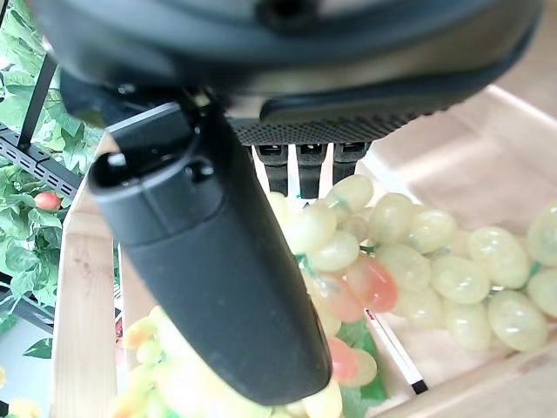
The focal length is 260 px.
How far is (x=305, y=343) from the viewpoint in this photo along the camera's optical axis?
7.2cm

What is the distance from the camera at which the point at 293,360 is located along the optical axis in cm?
7.1

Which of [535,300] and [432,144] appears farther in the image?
[432,144]

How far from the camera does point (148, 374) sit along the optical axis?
0.145 m

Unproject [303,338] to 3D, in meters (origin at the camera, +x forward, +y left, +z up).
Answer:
(0.071, -0.007, -0.033)

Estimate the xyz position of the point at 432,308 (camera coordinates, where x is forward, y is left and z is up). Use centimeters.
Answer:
(12.5, -7.5, -4.5)

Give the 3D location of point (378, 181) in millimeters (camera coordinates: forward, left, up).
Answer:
(212, -83, 27)

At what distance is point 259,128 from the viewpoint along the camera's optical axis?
0.224 feet

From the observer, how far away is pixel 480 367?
0.428 feet

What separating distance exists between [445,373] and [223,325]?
153mm

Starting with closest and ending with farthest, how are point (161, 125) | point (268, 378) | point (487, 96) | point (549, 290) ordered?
point (161, 125) → point (268, 378) → point (549, 290) → point (487, 96)

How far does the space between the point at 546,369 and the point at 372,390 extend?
87 mm

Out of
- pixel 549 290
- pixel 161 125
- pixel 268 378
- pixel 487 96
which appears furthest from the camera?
pixel 487 96

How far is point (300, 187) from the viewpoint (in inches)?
5.43

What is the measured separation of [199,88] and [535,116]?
16.3 cm

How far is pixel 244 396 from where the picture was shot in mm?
75

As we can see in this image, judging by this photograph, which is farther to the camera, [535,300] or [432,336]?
[432,336]

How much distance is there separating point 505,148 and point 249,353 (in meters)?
0.180

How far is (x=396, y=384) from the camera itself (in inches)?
6.47

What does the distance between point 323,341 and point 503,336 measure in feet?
0.314

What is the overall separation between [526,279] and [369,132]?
10.8cm

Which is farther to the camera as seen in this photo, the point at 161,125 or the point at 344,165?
the point at 344,165

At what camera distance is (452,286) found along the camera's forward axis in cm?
11.9
